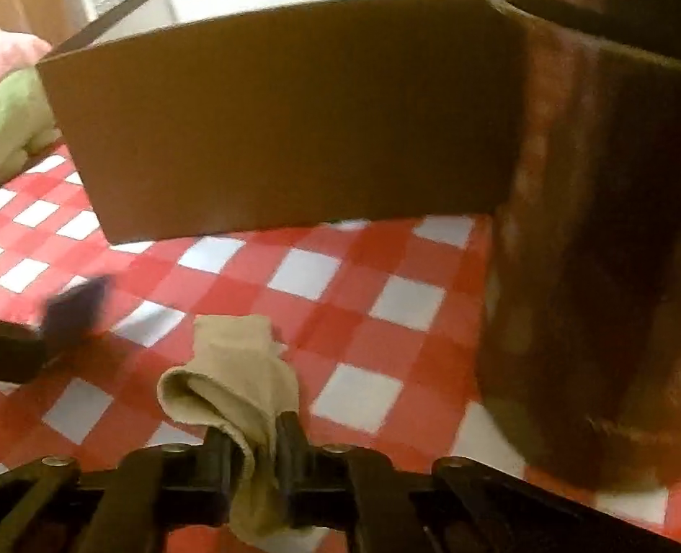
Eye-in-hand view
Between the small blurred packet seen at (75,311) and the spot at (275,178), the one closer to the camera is the small blurred packet seen at (75,311).
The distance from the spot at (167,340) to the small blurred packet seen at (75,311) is 48 millimetres.
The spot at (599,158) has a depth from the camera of 101 millimetres.
